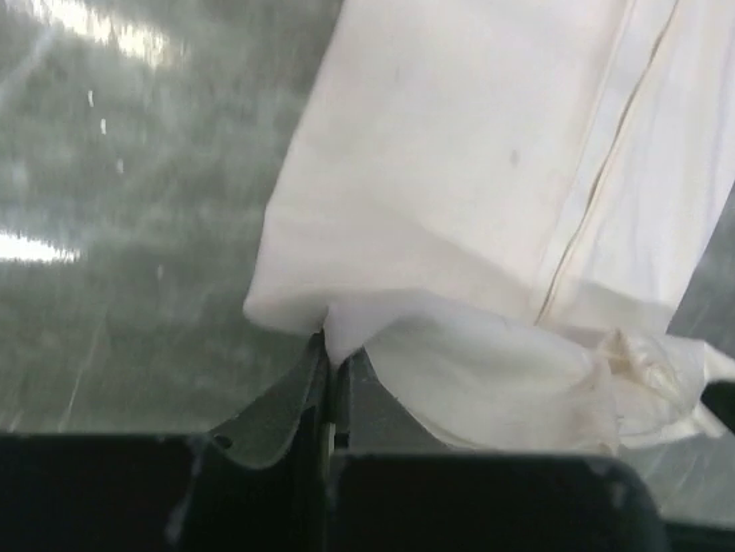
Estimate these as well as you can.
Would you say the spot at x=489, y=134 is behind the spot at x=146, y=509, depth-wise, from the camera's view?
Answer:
yes
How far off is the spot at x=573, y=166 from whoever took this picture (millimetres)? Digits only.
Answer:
275
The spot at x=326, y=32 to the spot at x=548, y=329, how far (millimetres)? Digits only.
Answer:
187
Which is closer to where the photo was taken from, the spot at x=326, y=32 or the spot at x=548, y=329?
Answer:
spot at x=326, y=32
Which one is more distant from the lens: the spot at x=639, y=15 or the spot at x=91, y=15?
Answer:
spot at x=639, y=15
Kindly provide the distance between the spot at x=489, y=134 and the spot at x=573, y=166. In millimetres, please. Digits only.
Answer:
55
